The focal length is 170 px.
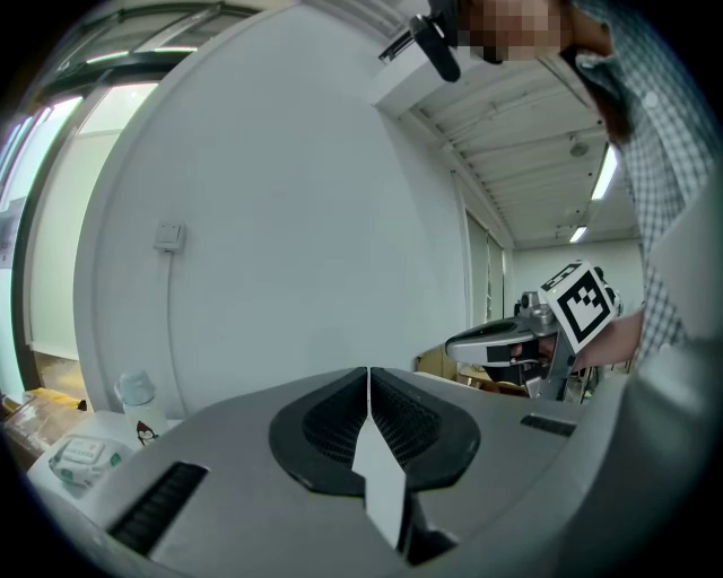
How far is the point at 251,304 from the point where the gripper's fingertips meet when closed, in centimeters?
50.9

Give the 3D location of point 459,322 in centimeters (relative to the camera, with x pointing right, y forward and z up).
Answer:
(83.3, 136.0, -30.9)

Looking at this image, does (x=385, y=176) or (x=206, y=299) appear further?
(x=385, y=176)

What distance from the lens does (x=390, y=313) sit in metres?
0.834

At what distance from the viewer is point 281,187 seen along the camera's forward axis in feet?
1.730

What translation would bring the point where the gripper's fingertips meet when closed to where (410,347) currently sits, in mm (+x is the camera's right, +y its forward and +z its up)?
(260, 816, -292)

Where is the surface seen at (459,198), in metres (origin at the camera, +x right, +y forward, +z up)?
(0.999, 1.532, 0.935)

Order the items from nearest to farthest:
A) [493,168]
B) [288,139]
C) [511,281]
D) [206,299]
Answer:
1. [206,299]
2. [288,139]
3. [493,168]
4. [511,281]

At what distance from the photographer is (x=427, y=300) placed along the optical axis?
1.046 meters

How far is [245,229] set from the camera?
462 millimetres

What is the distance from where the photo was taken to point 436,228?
46.08 inches

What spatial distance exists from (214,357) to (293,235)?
1.544 feet

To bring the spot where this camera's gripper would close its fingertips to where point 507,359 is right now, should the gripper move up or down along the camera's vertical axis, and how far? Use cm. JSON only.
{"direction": "down", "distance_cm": 2.7}

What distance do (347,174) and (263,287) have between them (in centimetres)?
61.0

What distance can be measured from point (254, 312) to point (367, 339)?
1.545ft

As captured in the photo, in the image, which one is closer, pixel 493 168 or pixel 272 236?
pixel 272 236

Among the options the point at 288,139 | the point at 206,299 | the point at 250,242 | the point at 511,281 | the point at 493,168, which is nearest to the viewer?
the point at 206,299

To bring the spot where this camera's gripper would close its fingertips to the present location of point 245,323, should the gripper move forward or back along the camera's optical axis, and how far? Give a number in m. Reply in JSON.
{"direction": "forward", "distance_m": 0.349}

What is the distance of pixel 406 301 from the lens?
0.911m

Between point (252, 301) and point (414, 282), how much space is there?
2.633 feet

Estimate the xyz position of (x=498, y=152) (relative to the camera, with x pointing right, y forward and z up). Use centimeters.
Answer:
(153.7, 132.6, 153.3)

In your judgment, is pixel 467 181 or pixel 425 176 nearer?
pixel 425 176

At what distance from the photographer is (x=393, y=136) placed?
3.061 feet

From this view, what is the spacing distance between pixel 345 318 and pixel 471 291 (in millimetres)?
1392

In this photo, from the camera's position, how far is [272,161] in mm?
500

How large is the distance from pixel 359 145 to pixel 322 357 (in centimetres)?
104.0

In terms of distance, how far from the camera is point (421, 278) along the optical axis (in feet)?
3.320
